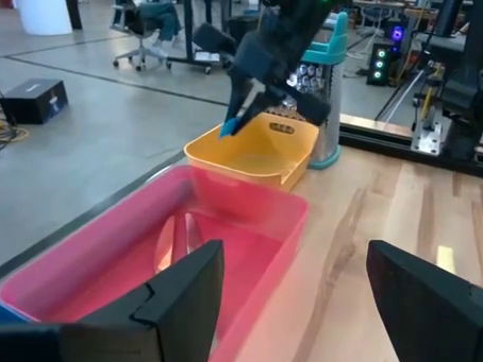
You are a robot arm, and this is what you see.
* **measured fingertip distance to the pink bin seen at (240, 270):** 29.5 centimeters
